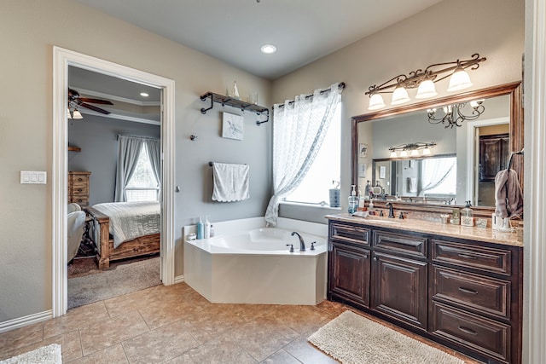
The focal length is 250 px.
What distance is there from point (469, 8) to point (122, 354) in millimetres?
3768

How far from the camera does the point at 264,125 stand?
12.5 ft

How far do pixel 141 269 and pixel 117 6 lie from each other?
298 centimetres

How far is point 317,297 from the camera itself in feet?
7.95

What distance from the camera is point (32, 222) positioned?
6.73ft

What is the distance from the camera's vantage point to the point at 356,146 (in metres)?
2.82

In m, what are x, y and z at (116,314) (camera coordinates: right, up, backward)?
(-1.39, -1.18, -2.19)

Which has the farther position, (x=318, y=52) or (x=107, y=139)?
(x=107, y=139)

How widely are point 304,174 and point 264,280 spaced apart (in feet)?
4.82

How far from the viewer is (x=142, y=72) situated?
262 centimetres

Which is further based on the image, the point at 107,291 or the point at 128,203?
the point at 128,203

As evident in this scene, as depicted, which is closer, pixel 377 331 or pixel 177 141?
pixel 377 331

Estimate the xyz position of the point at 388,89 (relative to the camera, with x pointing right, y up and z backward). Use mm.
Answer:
(1189, 956, -2541)

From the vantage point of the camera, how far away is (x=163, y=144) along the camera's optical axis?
9.12ft

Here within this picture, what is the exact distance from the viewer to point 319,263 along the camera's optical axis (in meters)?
2.46

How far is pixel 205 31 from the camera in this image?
2.63 meters

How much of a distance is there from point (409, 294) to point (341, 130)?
5.99ft

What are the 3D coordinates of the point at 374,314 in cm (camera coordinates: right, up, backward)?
(89, -116, -217)

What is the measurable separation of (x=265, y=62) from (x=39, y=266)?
320cm

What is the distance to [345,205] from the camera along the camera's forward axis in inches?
115

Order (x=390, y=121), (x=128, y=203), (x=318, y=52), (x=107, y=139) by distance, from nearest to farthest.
1. (x=390, y=121)
2. (x=318, y=52)
3. (x=128, y=203)
4. (x=107, y=139)

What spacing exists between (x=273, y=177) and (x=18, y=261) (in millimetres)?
2837

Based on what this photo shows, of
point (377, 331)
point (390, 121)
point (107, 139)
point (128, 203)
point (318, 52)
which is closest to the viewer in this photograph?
point (377, 331)
